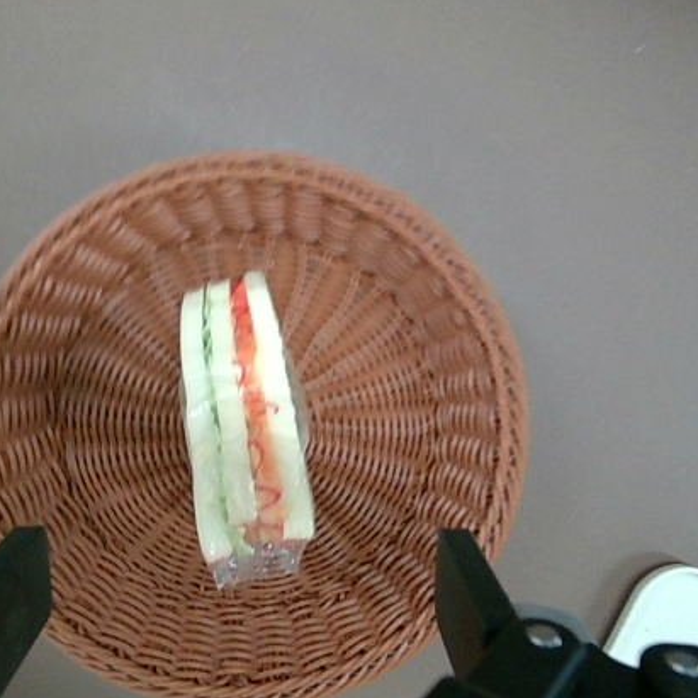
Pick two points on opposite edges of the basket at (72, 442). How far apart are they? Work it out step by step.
Physical size ~ 28.9 cm
Edges: (81, 204), (409, 654)
Apparent size = sqrt((409 - 81)**2 + (654 - 204)**2) = 557 px
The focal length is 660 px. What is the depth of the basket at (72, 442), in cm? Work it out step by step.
Distance from the camera = focal length * physical size / apparent size = 660 * 28.9 / 557 = 34.2 cm
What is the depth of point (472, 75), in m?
0.388
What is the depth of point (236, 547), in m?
0.266
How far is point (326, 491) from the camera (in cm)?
38.0
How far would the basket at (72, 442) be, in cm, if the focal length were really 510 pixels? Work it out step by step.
Distance from the camera = focal length * physical size / apparent size = 510 * 28.9 / 557 = 26.5 cm
